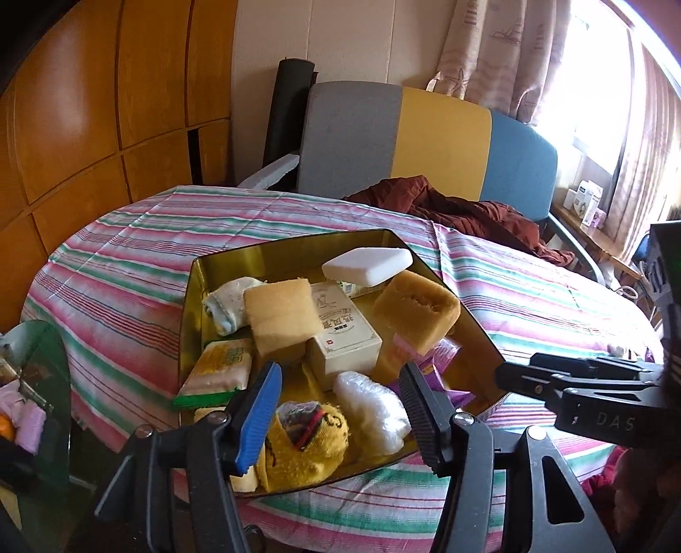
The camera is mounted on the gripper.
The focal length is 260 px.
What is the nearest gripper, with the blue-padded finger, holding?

Nothing; its jaws are open

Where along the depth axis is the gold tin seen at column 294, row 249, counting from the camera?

approximately 34.5 cm

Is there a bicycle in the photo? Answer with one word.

No

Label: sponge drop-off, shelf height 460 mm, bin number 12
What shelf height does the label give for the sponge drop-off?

460 mm

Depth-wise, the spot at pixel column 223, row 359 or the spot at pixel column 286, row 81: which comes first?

the spot at pixel column 223, row 359

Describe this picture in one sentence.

A gold tray of sponges, a small box, packets and other soft items sits on a striped cloth, with black gripper jaws in front and a grey, yellow and blue chair behind.

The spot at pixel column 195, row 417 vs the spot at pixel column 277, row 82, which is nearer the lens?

the spot at pixel column 195, row 417

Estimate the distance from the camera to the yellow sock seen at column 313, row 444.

approximately 14.8 cm

